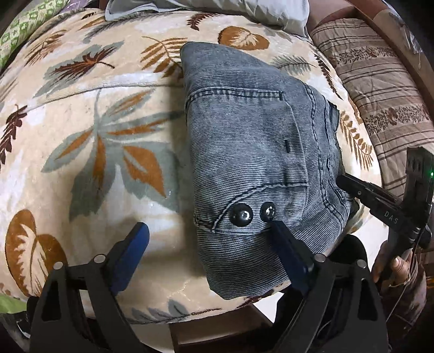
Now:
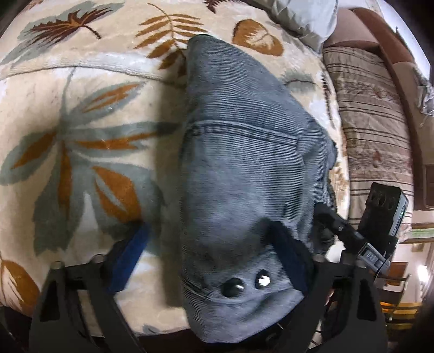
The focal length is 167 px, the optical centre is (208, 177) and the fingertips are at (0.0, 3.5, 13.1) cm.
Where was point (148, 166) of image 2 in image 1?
[164, 140]
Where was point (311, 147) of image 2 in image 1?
[297, 98]
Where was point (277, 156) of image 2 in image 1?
[263, 106]
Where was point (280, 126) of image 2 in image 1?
[259, 85]
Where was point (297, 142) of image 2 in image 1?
[280, 94]
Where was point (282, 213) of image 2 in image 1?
[284, 149]
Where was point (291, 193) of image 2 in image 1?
[287, 129]
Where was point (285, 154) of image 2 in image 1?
[271, 104]
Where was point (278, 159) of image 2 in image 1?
[265, 108]
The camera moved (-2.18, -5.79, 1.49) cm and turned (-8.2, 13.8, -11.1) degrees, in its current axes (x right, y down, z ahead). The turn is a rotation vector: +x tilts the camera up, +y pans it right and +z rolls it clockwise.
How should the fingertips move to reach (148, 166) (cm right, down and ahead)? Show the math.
Same point in image 1: (164, 140)
Lens distortion: small
Without the rotation = (164, 140) rotated by (8.2, -13.8, 11.1) degrees = (126, 96)
Shift in y = 96 - 166 = -70 px
Pixels from centre = 96 - 177 = -81 px
Depth = (focal length * move down - pixels from centre * move ahead) / shift = (167 * (-5.79) - (-81) * 1.49) / (-70) = (-966.93 - (-120.69)) / (-70) = -846.24 / (-70) = 12.1 cm
Right of the camera: about -4.6 cm
Down from the camera: about -0.9 cm
From the fingertips = (right, down, depth) - fingertips = (-4.6, -0.9, 12.1) - (0.0, 3.5, 13.1) = (-4.6, -4.4, -1.0) cm
Is that point where the fingertips would close? no
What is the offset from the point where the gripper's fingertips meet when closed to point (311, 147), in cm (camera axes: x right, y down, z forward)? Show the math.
Same point in image 1: (297, 98)
Lens distortion: too large to triangulate
Depth: about 13.3 cm
Right of the camera: about 9.6 cm
Down from the camera: about -2.9 cm
From the fingertips = (right, down, depth) - fingertips = (9.6, -2.9, 13.3) - (0.0, 3.5, 13.1) = (9.6, -6.4, 0.2) cm
Is that point where the fingertips would close? no
